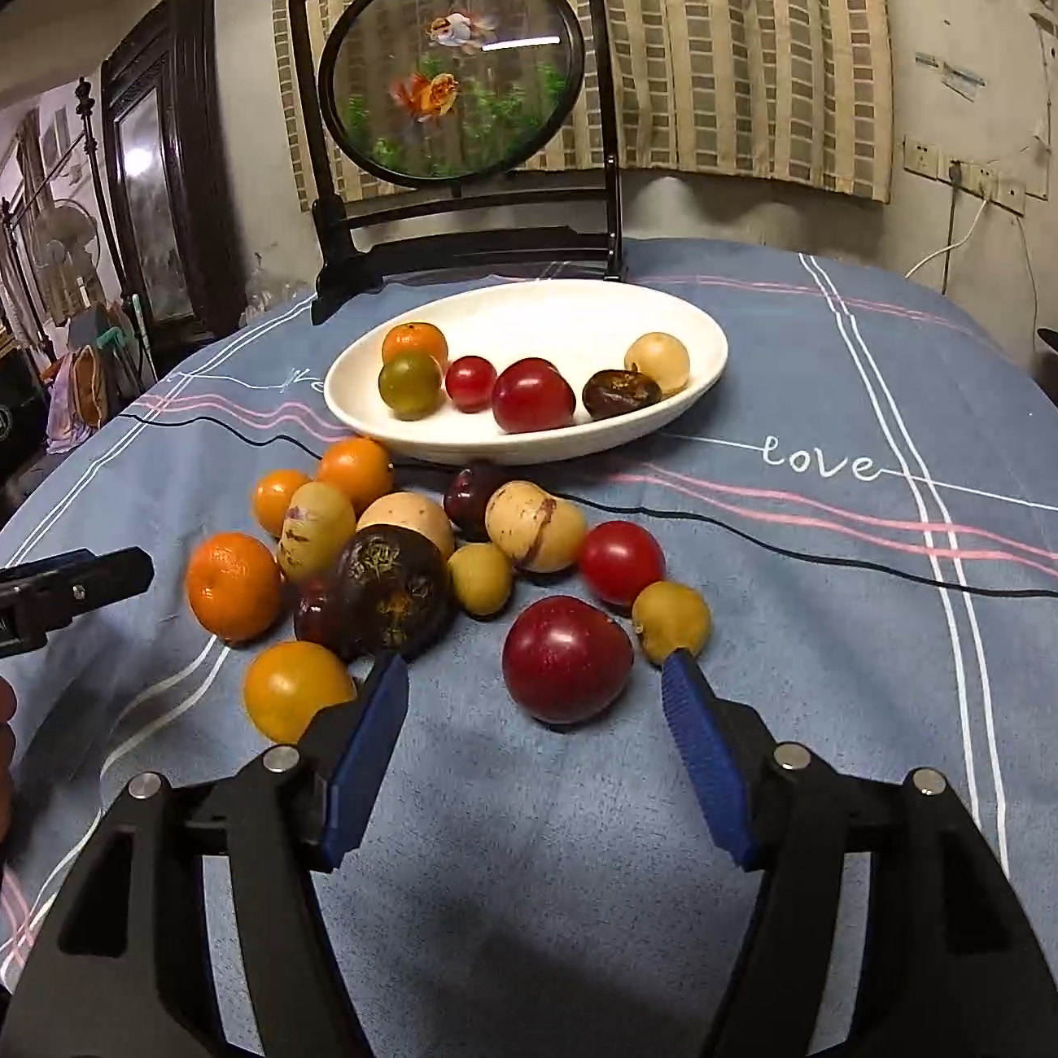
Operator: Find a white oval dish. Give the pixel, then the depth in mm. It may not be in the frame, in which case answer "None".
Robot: (545, 318), 375 mm
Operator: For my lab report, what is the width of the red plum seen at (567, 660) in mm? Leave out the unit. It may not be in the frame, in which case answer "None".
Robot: 39
